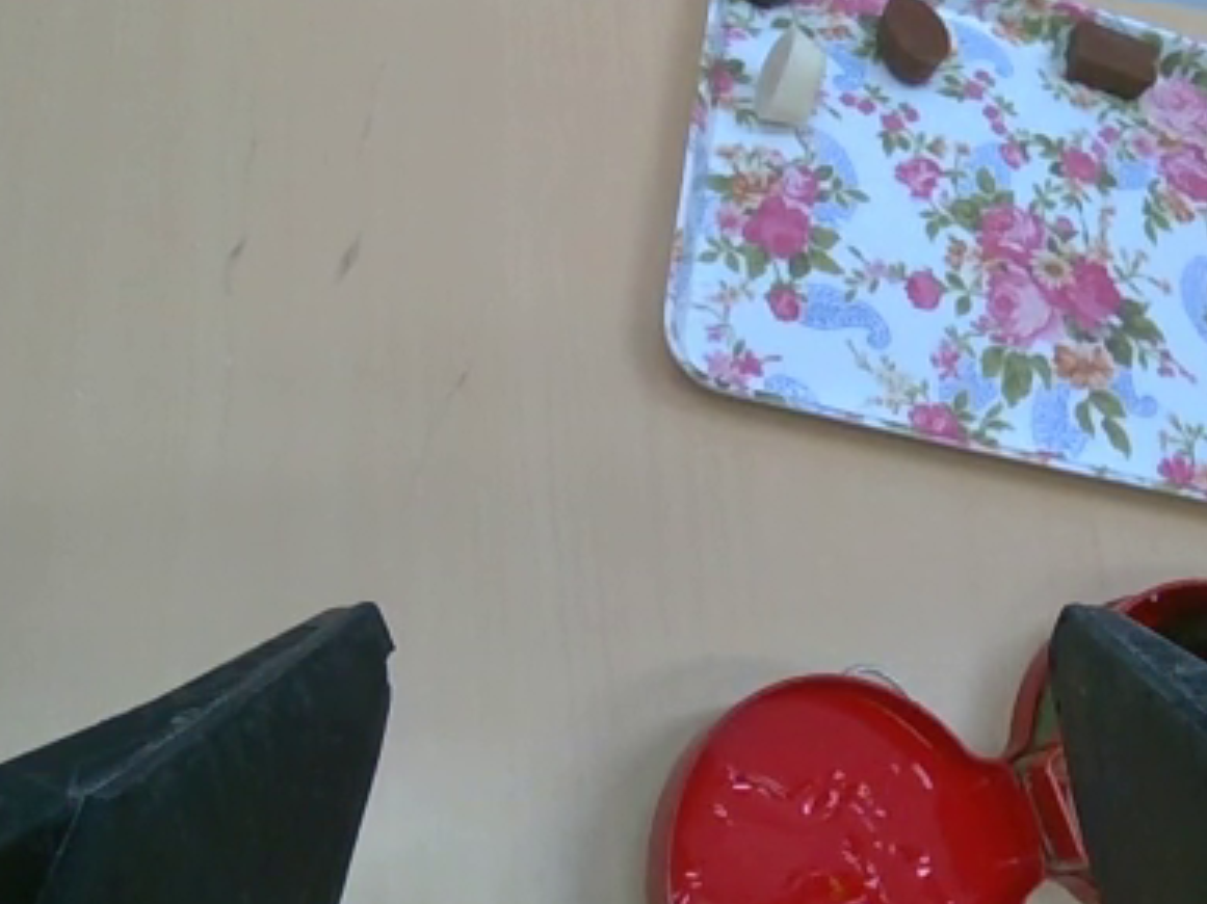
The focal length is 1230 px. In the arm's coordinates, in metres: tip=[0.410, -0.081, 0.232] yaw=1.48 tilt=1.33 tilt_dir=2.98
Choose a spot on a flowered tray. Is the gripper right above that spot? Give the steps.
Flowered tray: pixel (1012, 260)
Going straight down, the gripper lands at: (536, 864)
Offset right in the image ~ 0.159 m
Offset up in the image ~ 0.221 m
Image right, in the arm's axes = (cos(yaw), sin(yaw)) = (cos(1.48), sin(1.48)) = (0.091, 0.996)
Image up, in the arm's axes = (-sin(yaw), cos(yaw)) = (-0.996, 0.091)
Move = offset right * image right + offset up * image up = 0.159 * (0.091, 0.996) + 0.221 * (-0.996, 0.091) = (-0.206, 0.178) m
Target = tip + move = (0.410, -0.081) + (-0.206, 0.178) = (0.204, 0.097) m
Distance to move = sqrt((-0.206)**2 + 0.178**2) = 0.272 m
Lined up (within 0.02 m)? 0.272 >= 0.02, so no
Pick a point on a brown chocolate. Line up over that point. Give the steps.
Brown chocolate: pixel (915, 42)
Going straight down, the gripper lands at: (536, 864)
Offset right in the image ~ 0.118 m
Offset up in the image ~ 0.302 m
Image right, in the arm's axes = (cos(yaw), sin(yaw)) = (cos(1.48), sin(1.48)) = (0.091, 0.996)
Image up, in the arm's axes = (-sin(yaw), cos(yaw)) = (-0.996, 0.091)
Move = offset right * image right + offset up * image up = 0.118 * (0.091, 0.996) + 0.302 * (-0.996, 0.091) = (-0.290, 0.145) m
Target = tip + move = (0.410, -0.081) + (-0.290, 0.145) = (0.120, 0.064) m
Distance to move = sqrt((-0.290)**2 + 0.145**2) = 0.324 m
Lined up before the move (within 0.02 m)? 0.324 >= 0.02, so no
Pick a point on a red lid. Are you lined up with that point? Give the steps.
Red lid: pixel (843, 868)
Going straight down, the gripper lands at: (536, 864)
Offset right in the image ~ 0.080 m
Offset up in the image ~ -0.002 m
Image right, in the arm's axes = (cos(yaw), sin(yaw)) = (cos(1.48), sin(1.48)) = (0.091, 0.996)
Image up, in the arm's axes = (-sin(yaw), cos(yaw)) = (-0.996, 0.091)
Move = offset right * image right + offset up * image up = 0.080 * (0.091, 0.996) + (-0.002) * (-0.996, 0.091) = (0.009, 0.079) m
Target = tip + move = (0.410, -0.081) + (0.009, 0.079) = (0.419, -0.002) m
Distance to move = sqrt(0.009**2 + 0.079**2) = 0.080 m
Lined up (within 0.02 m)? 0.080 >= 0.02, so no
